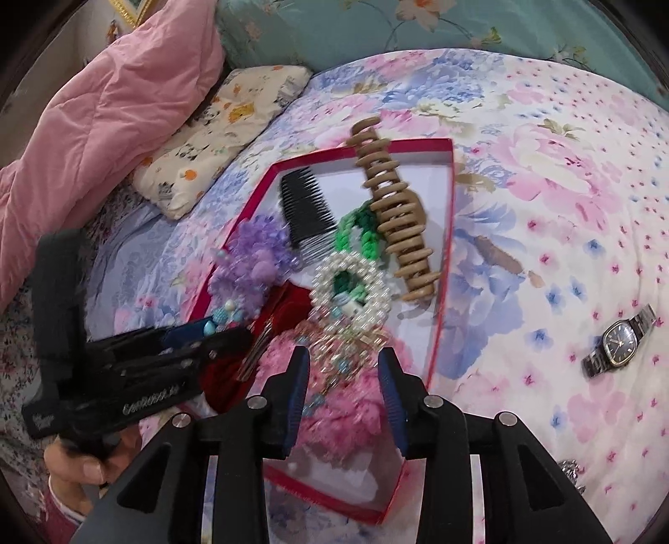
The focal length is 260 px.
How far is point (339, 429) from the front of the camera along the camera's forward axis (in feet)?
0.39

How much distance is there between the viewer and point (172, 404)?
0.319 feet

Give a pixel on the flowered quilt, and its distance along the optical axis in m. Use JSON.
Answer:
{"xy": [544, 168], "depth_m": 0.160}

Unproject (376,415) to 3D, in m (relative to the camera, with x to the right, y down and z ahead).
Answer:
(0.019, 0.065, 0.119)

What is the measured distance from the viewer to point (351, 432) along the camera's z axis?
11.9cm

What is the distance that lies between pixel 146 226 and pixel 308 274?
485mm

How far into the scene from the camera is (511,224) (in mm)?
158

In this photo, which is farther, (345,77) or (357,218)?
(345,77)

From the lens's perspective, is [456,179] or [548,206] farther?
[456,179]

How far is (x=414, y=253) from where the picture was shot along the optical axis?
150mm

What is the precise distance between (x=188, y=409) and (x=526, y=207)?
1.092ft

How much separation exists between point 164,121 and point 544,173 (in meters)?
0.62

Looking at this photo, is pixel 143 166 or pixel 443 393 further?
pixel 143 166

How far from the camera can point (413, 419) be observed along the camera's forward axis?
74 millimetres

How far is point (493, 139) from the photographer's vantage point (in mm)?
195

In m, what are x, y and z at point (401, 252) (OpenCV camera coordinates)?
(0.038, -0.021, 0.156)

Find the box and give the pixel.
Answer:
[437, 318]

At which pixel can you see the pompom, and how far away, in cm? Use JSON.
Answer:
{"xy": [347, 419], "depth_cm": 11.9}

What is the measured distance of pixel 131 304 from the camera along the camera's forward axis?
32.8 centimetres

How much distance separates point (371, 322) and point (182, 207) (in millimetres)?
409

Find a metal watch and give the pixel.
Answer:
(619, 341)
